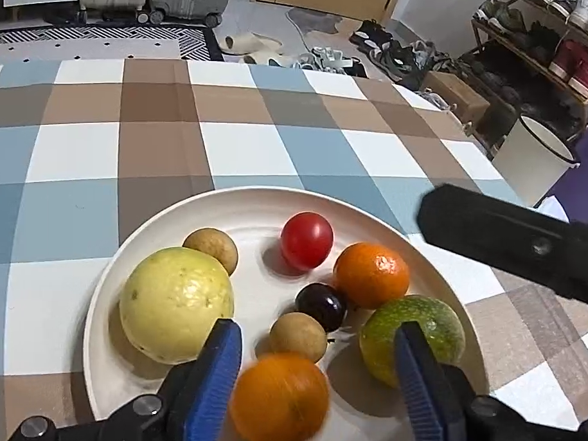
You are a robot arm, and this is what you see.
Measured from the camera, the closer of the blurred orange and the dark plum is the blurred orange.
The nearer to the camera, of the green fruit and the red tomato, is the green fruit.
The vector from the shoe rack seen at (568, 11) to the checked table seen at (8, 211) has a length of 56.5 in.
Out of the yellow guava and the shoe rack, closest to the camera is the yellow guava.
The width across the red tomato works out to 1.2 in.
